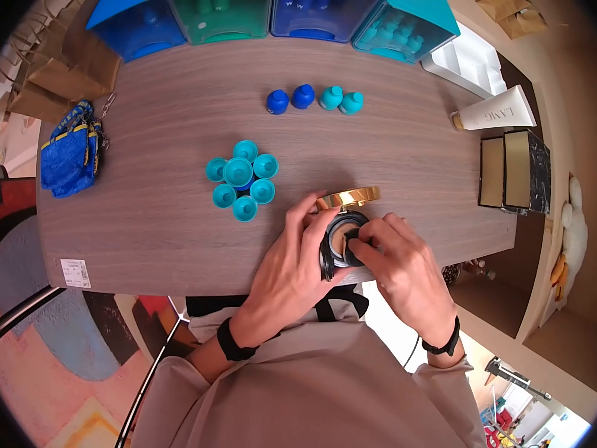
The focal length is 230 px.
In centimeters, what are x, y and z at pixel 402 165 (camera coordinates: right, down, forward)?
(15.1, -8.4, 30.1)

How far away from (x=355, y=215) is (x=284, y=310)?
143mm

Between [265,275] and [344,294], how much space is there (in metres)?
0.228

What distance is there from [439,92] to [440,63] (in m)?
0.075

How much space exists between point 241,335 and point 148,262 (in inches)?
6.25

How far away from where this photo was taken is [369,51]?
0.262 m

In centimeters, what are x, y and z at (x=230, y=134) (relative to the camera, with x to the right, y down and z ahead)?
(-8.5, -11.0, 26.0)

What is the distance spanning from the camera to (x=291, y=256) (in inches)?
9.30

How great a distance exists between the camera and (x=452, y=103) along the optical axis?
29.4 centimetres

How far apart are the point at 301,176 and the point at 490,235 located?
16.10 inches

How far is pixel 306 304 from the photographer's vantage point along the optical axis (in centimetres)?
25.8

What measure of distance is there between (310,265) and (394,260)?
0.272ft

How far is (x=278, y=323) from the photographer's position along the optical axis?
0.841 feet

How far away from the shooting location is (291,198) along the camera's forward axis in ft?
0.921

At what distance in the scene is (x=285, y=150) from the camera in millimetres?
274

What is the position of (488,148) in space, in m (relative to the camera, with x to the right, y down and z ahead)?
(0.349, -0.140, 0.296)

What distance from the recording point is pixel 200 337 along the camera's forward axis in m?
0.368

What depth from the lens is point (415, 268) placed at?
0.193m
